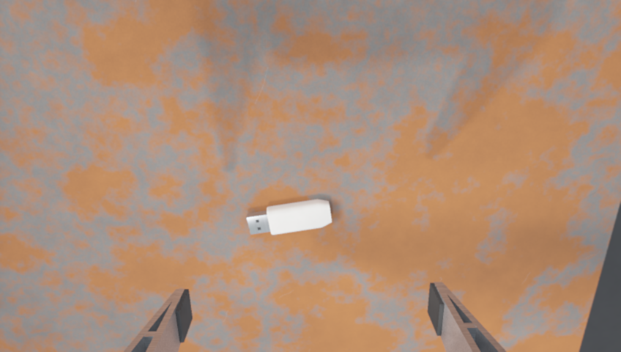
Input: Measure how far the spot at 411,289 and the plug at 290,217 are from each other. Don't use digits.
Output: One hundred two millimetres.
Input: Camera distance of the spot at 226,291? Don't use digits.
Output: Two hundred eighty-one millimetres.
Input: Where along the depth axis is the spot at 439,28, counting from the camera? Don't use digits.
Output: Two hundred twelve millimetres.
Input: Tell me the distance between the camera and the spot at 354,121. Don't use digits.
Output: Two hundred thirty-two millimetres.
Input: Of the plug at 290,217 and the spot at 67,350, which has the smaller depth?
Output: The plug at 290,217.
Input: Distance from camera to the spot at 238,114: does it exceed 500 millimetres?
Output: Nope.
